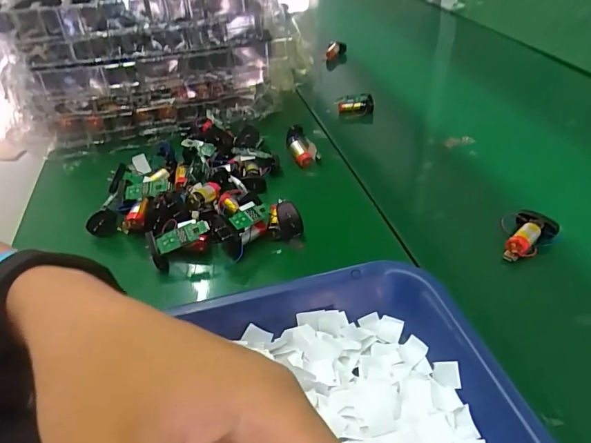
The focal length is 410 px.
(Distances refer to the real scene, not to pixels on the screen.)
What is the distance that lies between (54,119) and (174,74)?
14.6 cm

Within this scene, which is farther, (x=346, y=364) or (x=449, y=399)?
(x=346, y=364)

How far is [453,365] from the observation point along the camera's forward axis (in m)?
0.25

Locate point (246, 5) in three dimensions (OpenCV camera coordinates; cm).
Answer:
(-5.4, -23.9, 45.6)

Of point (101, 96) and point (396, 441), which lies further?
point (101, 96)

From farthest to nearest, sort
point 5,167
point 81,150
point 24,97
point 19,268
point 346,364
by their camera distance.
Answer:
point 5,167 > point 81,150 > point 24,97 > point 346,364 > point 19,268

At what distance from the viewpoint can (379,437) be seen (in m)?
0.22

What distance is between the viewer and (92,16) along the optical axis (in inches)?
16.26

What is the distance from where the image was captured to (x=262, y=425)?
0.12 metres

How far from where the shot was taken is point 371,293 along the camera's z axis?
0.967 feet

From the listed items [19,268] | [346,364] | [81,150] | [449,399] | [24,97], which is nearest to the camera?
[19,268]

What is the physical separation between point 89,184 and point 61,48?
16.1 cm

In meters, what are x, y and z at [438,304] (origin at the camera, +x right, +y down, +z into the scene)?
(0.093, 0.054, 0.266)

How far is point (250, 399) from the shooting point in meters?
0.12

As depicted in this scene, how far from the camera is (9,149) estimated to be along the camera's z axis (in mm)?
2077

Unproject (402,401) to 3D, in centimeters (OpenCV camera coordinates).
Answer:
(6.2, 10.4, 23.7)

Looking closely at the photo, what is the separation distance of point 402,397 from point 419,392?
0.01 meters

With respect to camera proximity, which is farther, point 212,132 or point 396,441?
point 212,132

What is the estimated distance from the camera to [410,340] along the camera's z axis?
10.94 inches

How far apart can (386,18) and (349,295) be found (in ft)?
3.06

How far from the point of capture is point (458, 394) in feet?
0.79

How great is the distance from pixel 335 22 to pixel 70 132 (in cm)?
82.8

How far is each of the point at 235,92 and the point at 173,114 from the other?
0.270 ft
